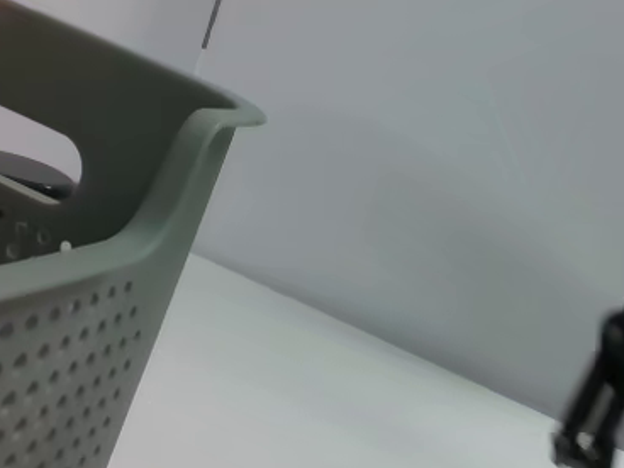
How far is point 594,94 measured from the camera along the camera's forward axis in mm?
796

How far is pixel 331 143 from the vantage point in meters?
0.848

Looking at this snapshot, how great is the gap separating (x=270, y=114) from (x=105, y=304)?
587mm

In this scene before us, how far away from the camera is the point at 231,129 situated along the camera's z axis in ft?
0.992

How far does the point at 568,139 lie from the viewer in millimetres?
805

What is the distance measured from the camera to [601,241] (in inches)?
31.90

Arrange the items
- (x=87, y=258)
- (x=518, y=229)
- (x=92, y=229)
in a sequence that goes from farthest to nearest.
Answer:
(x=518, y=229) → (x=92, y=229) → (x=87, y=258)

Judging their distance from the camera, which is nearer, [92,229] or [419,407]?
[92,229]

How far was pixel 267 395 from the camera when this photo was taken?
2.074ft

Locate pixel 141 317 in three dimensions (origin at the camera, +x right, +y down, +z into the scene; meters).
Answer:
(-0.052, 0.026, 0.316)

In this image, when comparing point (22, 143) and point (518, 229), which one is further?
point (518, 229)

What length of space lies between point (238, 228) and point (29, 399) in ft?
2.020

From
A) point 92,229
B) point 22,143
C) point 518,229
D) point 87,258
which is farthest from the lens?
point 518,229

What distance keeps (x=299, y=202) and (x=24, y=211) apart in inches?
19.16

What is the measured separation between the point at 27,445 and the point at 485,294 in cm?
60.4

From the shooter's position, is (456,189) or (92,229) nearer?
(92,229)

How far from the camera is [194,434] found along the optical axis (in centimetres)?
54.7

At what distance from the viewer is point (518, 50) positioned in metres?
0.805

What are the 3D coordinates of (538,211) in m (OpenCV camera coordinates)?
(0.181, -0.018, 0.817)

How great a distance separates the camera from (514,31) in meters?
0.803

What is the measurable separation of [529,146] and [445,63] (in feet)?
0.308

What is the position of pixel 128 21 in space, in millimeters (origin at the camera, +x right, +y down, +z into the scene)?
(-127, -148, 736)

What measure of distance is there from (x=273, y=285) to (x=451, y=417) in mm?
226
